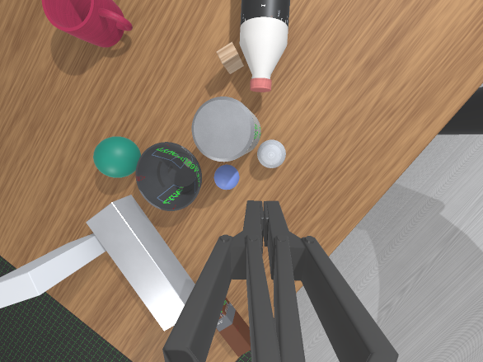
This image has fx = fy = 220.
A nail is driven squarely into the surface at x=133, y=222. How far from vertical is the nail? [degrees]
90
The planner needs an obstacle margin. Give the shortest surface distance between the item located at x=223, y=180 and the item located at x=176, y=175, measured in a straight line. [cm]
1.9
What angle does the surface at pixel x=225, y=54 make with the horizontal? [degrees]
1
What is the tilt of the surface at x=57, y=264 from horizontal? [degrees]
90
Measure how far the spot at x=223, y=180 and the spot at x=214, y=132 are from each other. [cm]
9.9
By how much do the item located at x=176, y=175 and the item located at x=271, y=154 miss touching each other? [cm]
8.6
